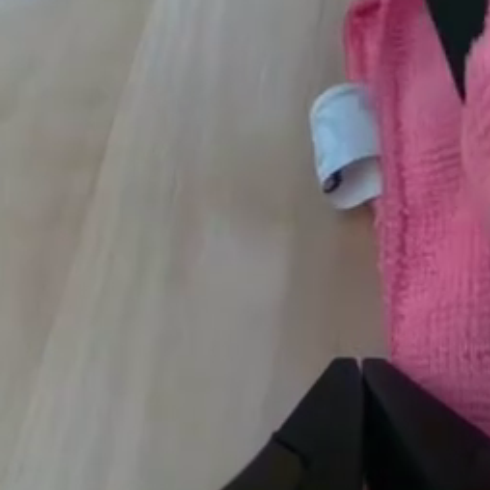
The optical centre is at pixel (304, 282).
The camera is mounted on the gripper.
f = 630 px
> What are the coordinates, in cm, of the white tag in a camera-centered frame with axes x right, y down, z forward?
[0.8, -3.4, 13.1]
